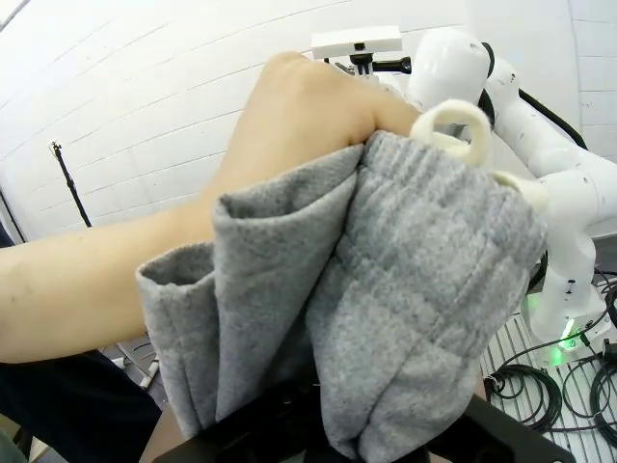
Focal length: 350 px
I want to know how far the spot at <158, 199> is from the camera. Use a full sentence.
In this image, the depth of the spot at <158, 199> is roughly 198.7 cm.
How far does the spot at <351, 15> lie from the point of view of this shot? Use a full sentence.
In this image, the depth of the spot at <351, 15> is roughly 140.4 cm.
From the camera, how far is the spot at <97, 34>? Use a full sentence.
Relative to the camera, the spot at <97, 34> sits at a depth of 152.4 cm.
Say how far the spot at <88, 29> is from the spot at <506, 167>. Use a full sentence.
Taking depth into account, the spot at <88, 29> and the spot at <506, 167> are 250.5 cm apart.
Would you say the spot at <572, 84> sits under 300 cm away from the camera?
yes
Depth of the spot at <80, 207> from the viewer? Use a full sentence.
From the viewpoint of this photo, the spot at <80, 207> is 156.3 cm away.
